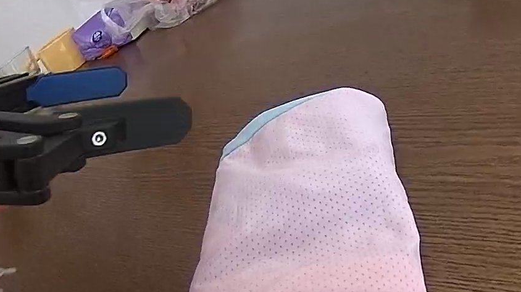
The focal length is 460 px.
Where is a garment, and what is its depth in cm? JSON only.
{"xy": [310, 240], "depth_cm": 19.3}
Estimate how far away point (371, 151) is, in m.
0.228
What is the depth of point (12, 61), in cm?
69.4
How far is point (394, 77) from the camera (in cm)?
33.5
